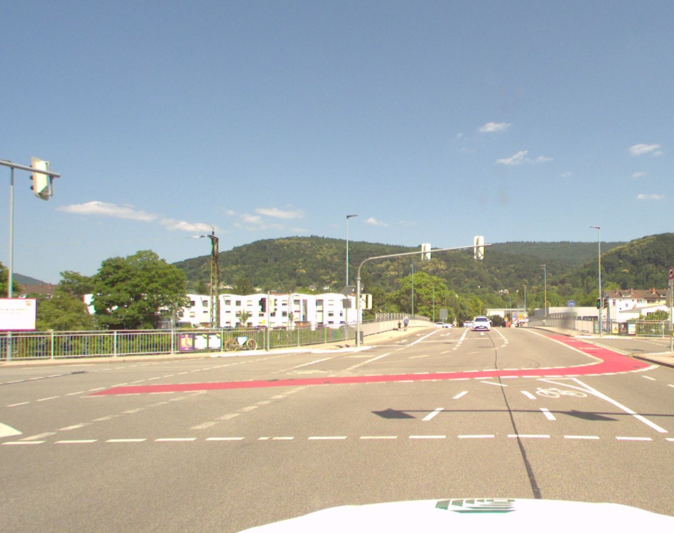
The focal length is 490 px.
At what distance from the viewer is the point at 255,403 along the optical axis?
10.0 meters

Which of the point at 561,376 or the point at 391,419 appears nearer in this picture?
the point at 391,419

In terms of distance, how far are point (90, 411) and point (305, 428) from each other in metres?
5.04

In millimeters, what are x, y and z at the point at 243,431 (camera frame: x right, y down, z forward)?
(-1235, 2290, 7283)

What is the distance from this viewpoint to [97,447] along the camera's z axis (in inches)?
280

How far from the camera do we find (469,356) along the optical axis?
19.4m

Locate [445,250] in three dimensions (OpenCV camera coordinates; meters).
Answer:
(6.36, -0.96, 28.13)

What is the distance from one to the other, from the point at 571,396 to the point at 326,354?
17.4 m

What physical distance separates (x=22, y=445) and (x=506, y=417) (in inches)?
256

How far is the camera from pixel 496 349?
2308 cm

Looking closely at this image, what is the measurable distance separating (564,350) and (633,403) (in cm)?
1516

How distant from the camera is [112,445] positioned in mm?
7129

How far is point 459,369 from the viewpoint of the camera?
14.7m

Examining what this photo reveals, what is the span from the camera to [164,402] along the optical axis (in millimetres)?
10934

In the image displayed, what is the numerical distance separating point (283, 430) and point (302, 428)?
10.3 inches

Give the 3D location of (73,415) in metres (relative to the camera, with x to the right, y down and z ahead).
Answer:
(-4.47, 2.67, 10.07)

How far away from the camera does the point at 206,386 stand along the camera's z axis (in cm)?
1325

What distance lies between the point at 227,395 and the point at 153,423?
2.85 meters

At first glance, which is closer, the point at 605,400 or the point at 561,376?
the point at 605,400

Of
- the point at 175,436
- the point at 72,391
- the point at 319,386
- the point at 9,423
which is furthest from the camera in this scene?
the point at 72,391

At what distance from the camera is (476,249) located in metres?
27.8

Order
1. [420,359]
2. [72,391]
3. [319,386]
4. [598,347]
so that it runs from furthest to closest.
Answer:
[598,347] → [420,359] → [72,391] → [319,386]

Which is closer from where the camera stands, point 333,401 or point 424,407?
point 424,407
